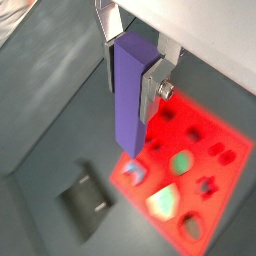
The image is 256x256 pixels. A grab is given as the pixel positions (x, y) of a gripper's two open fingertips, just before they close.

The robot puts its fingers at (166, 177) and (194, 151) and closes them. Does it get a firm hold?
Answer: No

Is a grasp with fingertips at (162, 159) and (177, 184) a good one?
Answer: No

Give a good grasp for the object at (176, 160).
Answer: [[171, 152], [189, 177]]

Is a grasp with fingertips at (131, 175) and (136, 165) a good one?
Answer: No

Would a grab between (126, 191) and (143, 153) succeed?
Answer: Yes

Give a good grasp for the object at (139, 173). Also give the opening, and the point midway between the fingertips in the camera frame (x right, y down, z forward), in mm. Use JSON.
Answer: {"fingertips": [[129, 184], [142, 160]], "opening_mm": 50, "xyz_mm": [25, 77, 360]}

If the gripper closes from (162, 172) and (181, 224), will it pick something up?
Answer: Yes

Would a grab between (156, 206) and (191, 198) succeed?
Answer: No

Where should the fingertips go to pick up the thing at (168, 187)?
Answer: [[146, 208], [180, 197]]

